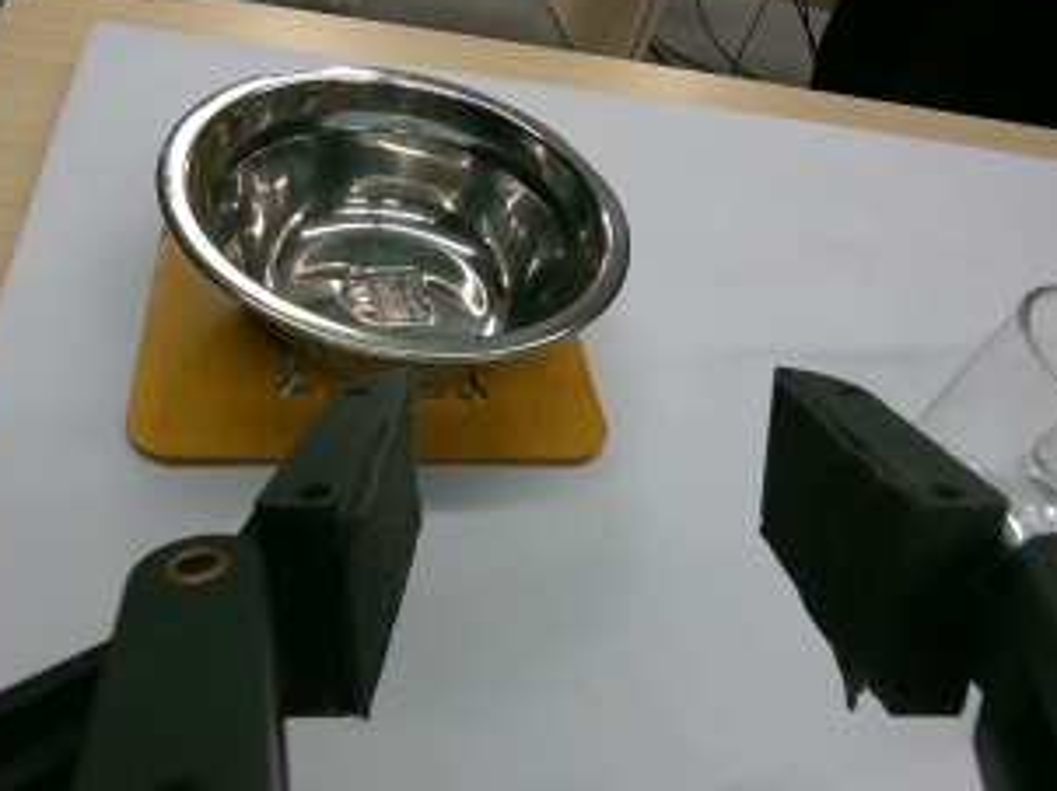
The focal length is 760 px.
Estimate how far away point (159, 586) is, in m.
0.063
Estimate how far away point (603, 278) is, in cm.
22.2
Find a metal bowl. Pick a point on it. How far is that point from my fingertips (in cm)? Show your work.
Where the fingertips would meet: pixel (594, 422), depth ≈ 11.4 cm
Metal bowl: pixel (393, 215), depth ≈ 27.4 cm
Forward = object depth − fingertip depth = 27.4 − 11.4 = 16.0 cm
Right of the fingertips ≈ -5.9 cm
Down from the fingertips ≈ -6.4 cm
Distance = √(forward² + right² + down²) = √(16.0² + (-5.9)² + (-6.4)²) = 18.2 cm
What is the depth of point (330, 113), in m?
0.260
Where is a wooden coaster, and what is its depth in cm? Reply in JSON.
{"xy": [215, 414], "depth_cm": 21.3}
